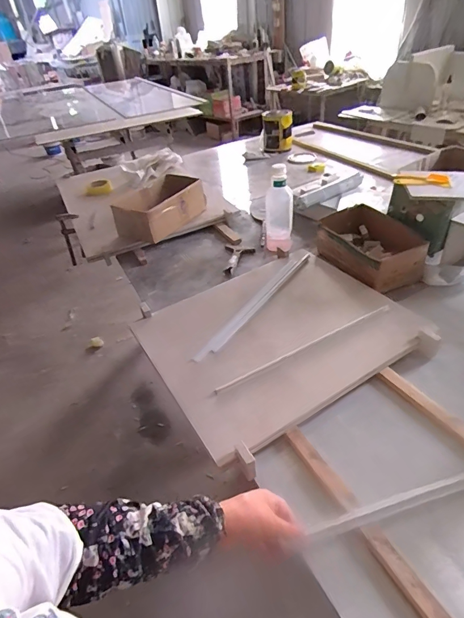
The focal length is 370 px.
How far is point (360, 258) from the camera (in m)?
0.940
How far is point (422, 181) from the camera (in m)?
0.865
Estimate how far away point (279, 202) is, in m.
1.048
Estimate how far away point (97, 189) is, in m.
1.536
